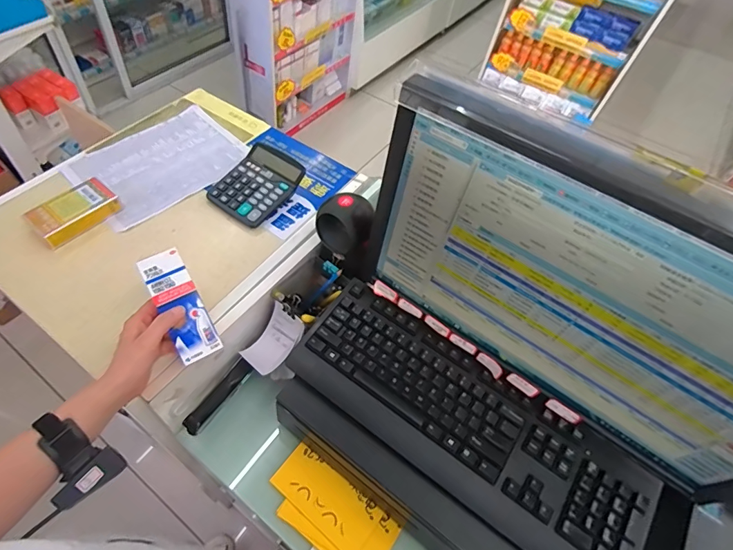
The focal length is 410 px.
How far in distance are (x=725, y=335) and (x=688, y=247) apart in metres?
0.088

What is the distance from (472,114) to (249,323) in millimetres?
420

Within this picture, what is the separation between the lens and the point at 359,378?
1.784 ft

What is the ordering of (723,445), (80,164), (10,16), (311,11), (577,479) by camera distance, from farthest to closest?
1. (311,11)
2. (10,16)
3. (80,164)
4. (577,479)
5. (723,445)

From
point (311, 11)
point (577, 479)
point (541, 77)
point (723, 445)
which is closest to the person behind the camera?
point (723, 445)

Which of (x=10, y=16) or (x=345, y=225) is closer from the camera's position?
(x=345, y=225)

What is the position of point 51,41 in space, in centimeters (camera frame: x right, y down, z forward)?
(-140.2, -103.7, 170.2)

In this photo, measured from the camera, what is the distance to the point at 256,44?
182.4cm

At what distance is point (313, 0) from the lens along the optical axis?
1880 millimetres

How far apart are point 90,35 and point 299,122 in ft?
4.180

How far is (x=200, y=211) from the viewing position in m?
0.668

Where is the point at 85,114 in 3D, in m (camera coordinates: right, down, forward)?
(-0.931, -0.531, 1.277)

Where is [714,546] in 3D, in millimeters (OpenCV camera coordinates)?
(385, 304, 508)

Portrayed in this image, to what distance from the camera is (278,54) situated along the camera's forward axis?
184.3 centimetres

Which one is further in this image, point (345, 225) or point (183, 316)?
point (345, 225)

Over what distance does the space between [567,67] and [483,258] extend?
213.3 centimetres

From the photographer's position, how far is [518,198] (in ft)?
1.259

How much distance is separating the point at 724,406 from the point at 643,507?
0.182 m

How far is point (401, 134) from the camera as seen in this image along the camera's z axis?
409 mm

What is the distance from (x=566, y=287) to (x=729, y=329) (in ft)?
0.373

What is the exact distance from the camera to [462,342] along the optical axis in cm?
55.2

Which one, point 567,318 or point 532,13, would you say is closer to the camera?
point 567,318

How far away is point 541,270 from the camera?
1.371 feet
